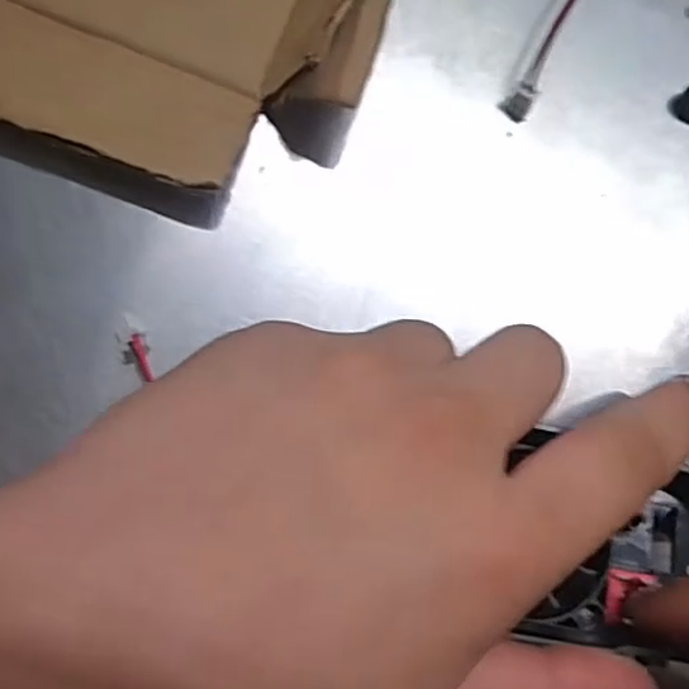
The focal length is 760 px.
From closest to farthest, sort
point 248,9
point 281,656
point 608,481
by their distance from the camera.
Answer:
1. point 281,656
2. point 608,481
3. point 248,9

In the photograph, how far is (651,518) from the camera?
0.623ft

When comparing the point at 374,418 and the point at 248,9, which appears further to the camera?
the point at 248,9

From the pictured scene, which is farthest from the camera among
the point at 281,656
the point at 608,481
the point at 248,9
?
the point at 248,9

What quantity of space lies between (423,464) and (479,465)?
0.012 meters

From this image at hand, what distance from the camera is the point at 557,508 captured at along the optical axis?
145 mm

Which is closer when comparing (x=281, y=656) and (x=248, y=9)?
(x=281, y=656)

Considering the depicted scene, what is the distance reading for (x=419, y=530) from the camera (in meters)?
0.130

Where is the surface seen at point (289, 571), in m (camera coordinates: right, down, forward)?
(-0.009, 0.038, 0.126)

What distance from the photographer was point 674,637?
0.165 meters

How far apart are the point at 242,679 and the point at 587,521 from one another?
0.237 feet

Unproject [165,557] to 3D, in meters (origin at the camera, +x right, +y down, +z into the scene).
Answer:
(-0.030, 0.037, 0.129)

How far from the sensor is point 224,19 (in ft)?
0.702

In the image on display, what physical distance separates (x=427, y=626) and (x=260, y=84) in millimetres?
150

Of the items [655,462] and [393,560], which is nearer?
[393,560]

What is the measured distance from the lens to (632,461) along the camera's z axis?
15.8 centimetres

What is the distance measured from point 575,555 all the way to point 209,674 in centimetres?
7.2

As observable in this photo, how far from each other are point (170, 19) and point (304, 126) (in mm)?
47

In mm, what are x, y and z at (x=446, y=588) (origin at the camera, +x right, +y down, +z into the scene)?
(18, 43, 131)

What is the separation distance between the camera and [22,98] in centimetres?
19.2

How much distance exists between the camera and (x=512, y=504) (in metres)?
0.139

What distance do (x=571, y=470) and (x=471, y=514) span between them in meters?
0.028

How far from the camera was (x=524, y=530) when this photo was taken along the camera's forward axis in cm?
13.9
